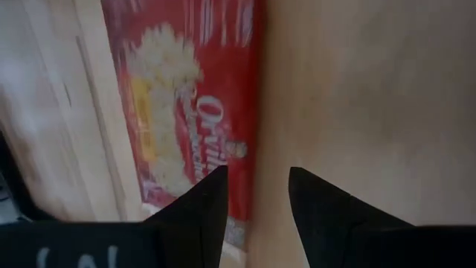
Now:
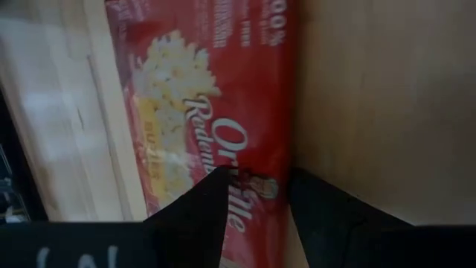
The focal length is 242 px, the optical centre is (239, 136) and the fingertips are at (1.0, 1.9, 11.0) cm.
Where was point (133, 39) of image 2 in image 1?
[127, 26]
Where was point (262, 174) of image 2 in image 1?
[235, 139]
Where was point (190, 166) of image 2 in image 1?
[178, 135]
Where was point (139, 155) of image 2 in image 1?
[131, 127]
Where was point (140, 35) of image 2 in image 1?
[133, 23]
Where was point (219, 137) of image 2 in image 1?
[202, 111]
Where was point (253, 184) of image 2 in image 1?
[229, 147]
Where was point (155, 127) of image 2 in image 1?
[147, 104]
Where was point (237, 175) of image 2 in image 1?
[216, 141]
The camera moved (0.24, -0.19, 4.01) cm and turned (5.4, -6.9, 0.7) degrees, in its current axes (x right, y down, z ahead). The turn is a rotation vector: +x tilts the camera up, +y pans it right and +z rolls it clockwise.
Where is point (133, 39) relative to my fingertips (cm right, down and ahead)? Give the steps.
In image 1: (127, 26)
Lens distortion: small
Without the rotation = (127, 26) rotated by (-5.4, 6.9, -0.7) degrees = (163, 58)
Parallax in x = 163 - 133 = 30 px
Pixels from centre = 163 - 239 = -76 px
Depth = (focal length * move right - pixels from centre * move ahead) / parallax = (242 * 0.24 - (-76) * 4.01) / 30 = (58.08 - (-304.76)) / 30 = 362.84 / 30 = 12.1 cm
Right of the camera = (x - centre x) * depth / focal length = (133 - 239) * 12.1 / 242 = -5.3 cm
Down from the camera = (y - centre y) * depth / focal length = (39 - 136) * 12.1 / 242 = -4.9 cm
Offset = (right, down, depth) - fingertips = (-5.3, -4.9, 12.1) - (1.0, 1.9, 11.0) = (-6.3, -6.8, 1.1) cm
Between the fingers? no
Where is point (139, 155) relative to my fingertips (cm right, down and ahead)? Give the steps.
In image 1: (131, 127)
Lens distortion: small
Without the rotation = (131, 127) rotated by (-5.4, 6.9, -0.7) degrees = (164, 151)
Parallax in x = 164 - 139 = 25 px
Pixels from centre = 164 - 239 = -75 px
Depth = (focal length * move right - pixels from centre * move ahead) / parallax = (242 * 0.24 - (-75) * 4.01) / 25 = (58.08 - (-300.75)) / 25 = 358.83 / 25 = 14.4 cm
Right of the camera = (x - centre x) * depth / focal length = (139 - 239) * 14.4 / 242 = -6.0 cm
Down from the camera = (y - centre y) * depth / focal length = (155 - 136) * 14.4 / 242 = 1.1 cm
Offset = (right, down, depth) - fingertips = (-6.0, 1.1, 14.4) - (1.0, 1.9, 11.0) = (-7.0, -0.8, 3.4) cm
Between the fingers? no
